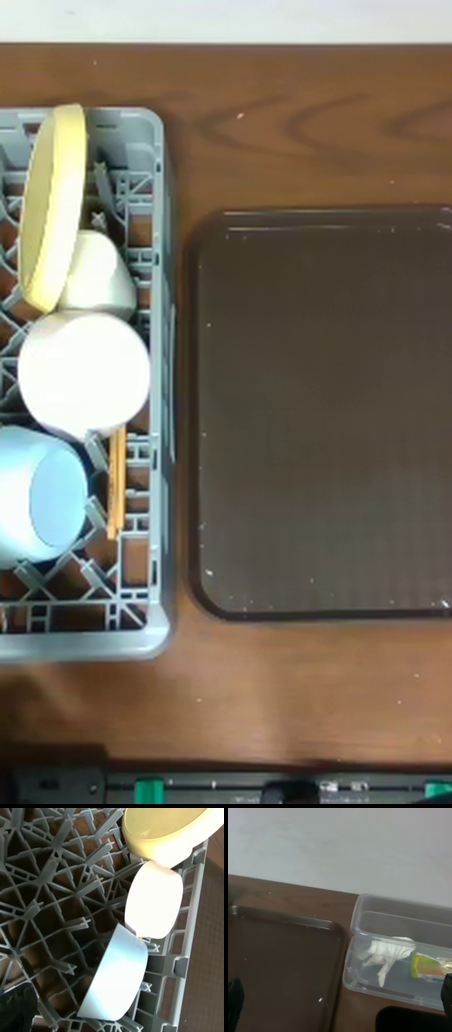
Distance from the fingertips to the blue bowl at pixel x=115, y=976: 0.11m.
